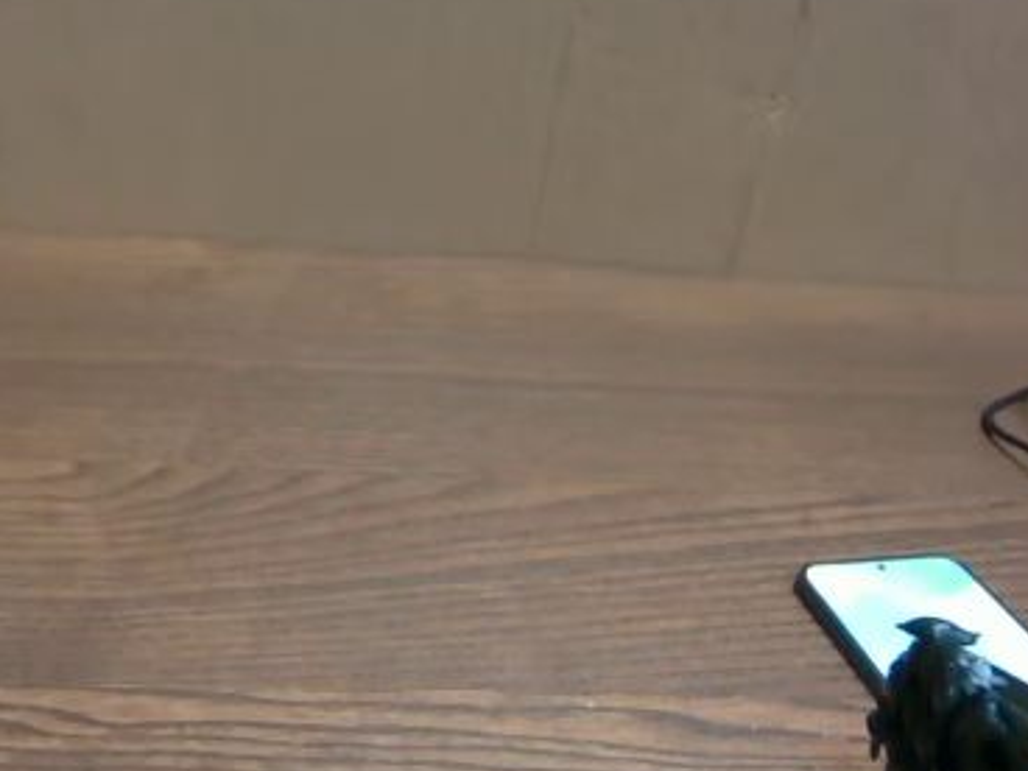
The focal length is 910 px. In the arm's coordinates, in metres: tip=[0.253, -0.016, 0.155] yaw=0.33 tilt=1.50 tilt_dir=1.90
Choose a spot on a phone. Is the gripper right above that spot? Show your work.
Phone: at (867, 596)
Going straight down, the gripper lands: below the picture
Offset right in the picture ≈ 0.202 m
Offset up in the picture ≈ 0.198 m
Picture right, in the arm's axes = (cos(yaw), sin(yaw)) = (cos(0.33), sin(0.33)) = (0.946, 0.324)
Picture up, in the arm's axes = (-sin(yaw), cos(yaw)) = (-0.324, 0.946)
Move = offset right * picture right + offset up * picture up = 0.202 * (0.946, 0.324) + 0.198 * (-0.324, 0.946) = (0.127, 0.253) m
Goal = tip + move = (0.253, -0.016) + (0.127, 0.253) = (0.380, 0.237) m
Length of the move = sqrt(0.127^2 + 0.253^2) = 0.283 m
Lined up (within 0.02 m)? 0.283 >= 0.02, so no
